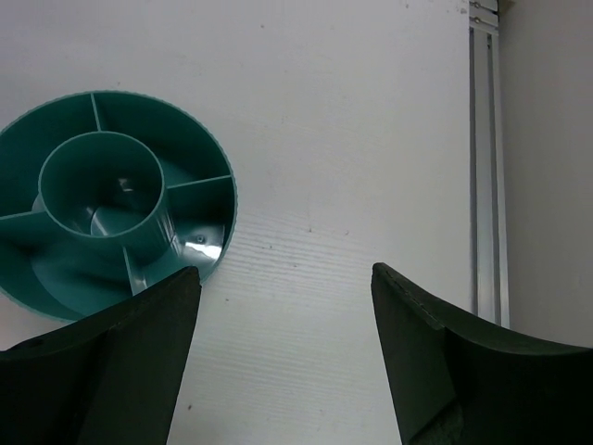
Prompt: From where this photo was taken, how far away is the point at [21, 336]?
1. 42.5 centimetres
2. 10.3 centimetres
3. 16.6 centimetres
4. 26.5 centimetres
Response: 4.

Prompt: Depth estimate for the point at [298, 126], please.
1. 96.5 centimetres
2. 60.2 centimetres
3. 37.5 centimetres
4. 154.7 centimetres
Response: 3.

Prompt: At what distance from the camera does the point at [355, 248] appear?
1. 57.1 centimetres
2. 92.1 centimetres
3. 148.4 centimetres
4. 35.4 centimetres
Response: 4.

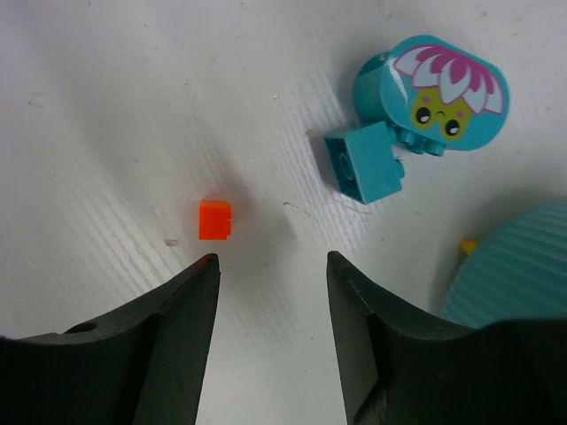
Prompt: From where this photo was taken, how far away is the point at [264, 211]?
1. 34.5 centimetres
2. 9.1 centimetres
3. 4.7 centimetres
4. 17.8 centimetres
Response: 4.

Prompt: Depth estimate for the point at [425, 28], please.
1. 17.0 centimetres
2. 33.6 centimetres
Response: 1.

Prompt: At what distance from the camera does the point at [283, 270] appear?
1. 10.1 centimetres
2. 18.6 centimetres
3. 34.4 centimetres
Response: 2.

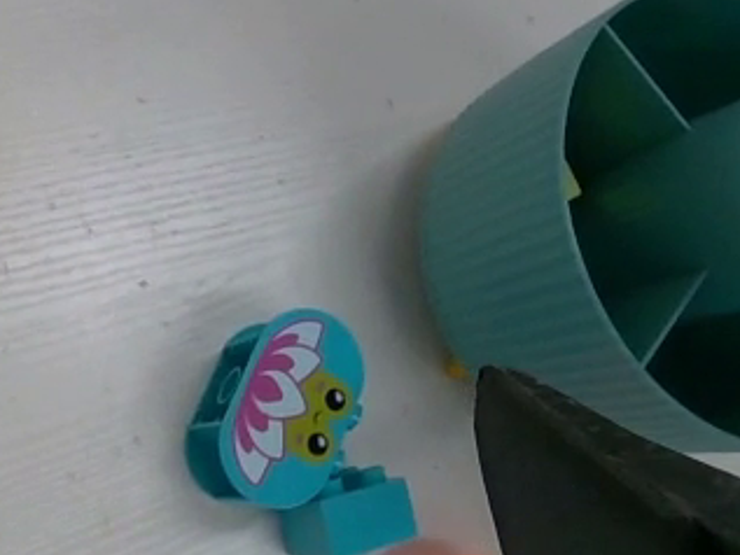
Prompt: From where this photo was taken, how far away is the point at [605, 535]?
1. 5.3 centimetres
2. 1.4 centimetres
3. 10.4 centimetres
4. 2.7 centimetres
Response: 3.

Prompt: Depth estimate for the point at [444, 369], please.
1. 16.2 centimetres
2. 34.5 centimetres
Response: 2.

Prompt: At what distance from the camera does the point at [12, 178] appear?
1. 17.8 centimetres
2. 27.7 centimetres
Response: 2.

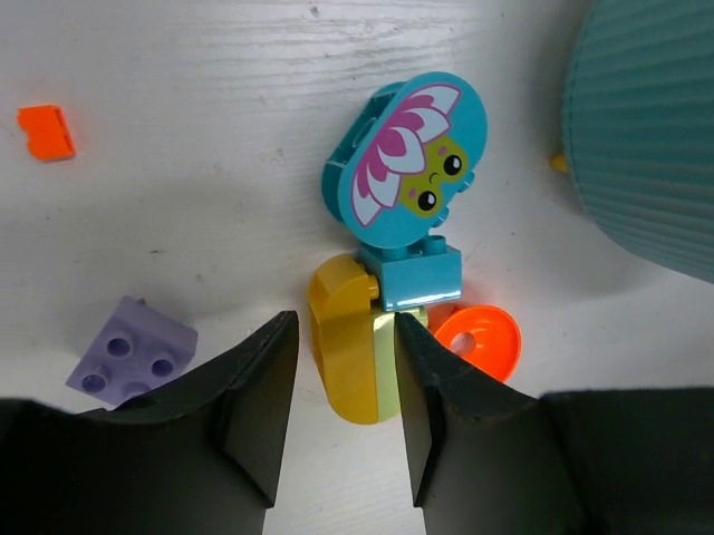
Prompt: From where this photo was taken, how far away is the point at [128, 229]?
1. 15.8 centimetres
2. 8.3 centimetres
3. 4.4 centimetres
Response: 1.

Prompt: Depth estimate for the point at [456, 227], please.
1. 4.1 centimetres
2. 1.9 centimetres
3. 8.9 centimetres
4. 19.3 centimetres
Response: 4.

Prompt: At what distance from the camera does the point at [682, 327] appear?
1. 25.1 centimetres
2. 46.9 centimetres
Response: 1.

